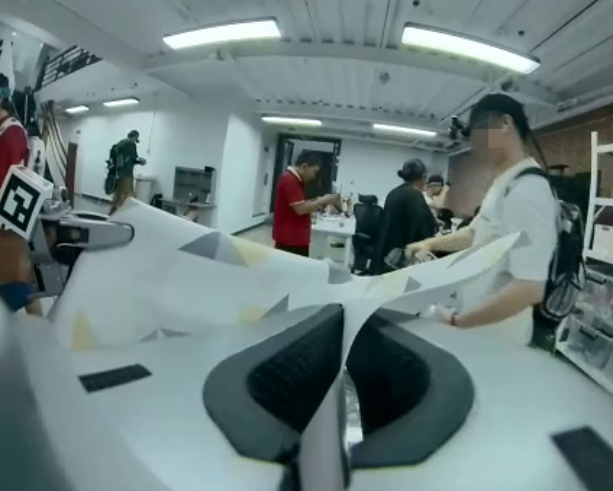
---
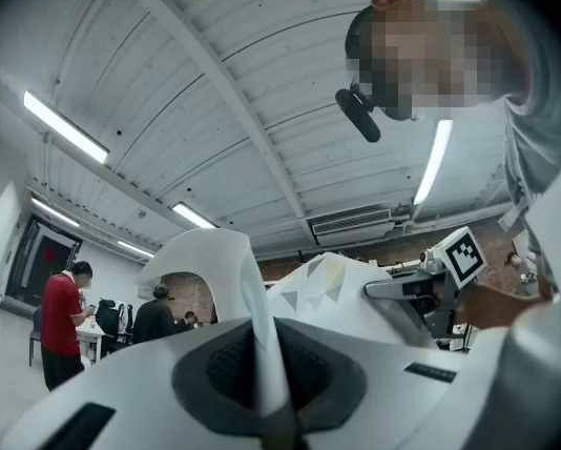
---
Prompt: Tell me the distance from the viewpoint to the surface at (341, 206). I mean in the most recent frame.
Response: 2.52 m

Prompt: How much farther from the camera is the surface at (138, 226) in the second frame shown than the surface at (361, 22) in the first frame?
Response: 1.42 m

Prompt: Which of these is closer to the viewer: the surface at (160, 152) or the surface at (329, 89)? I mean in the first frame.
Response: The surface at (329, 89)

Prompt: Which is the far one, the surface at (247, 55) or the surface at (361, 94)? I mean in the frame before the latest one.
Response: The surface at (361, 94)

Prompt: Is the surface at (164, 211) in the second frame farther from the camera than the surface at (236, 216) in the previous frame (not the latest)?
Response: No

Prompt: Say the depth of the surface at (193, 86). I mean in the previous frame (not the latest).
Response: 3.20 m

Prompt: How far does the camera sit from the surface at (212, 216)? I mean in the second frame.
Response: 2.71 m

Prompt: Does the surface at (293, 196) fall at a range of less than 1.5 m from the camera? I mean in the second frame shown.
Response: No

